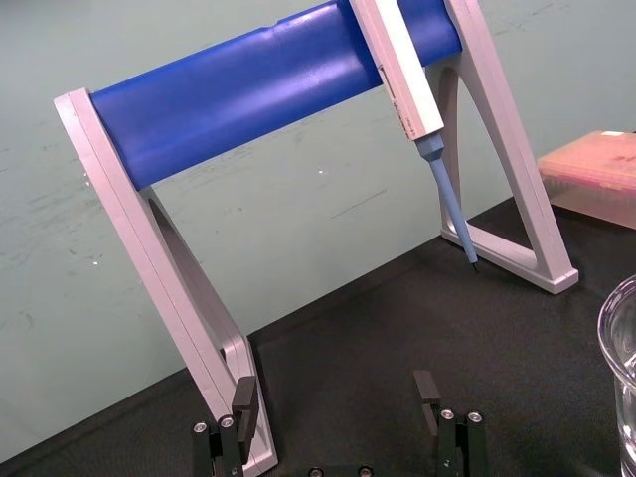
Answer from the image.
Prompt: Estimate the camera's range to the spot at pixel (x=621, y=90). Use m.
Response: approx. 0.780 metres

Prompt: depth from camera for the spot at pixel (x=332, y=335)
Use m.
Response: approx. 0.378 metres

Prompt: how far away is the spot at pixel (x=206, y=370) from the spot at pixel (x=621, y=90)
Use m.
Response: approx. 0.931 metres

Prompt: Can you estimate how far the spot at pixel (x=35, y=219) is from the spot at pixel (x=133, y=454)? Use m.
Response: approx. 0.431 metres

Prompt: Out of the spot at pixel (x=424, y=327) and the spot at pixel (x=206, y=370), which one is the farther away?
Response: the spot at pixel (x=424, y=327)

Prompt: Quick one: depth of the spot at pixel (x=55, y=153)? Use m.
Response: approx. 0.562 metres

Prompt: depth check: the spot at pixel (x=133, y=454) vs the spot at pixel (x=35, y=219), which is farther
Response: the spot at pixel (x=35, y=219)

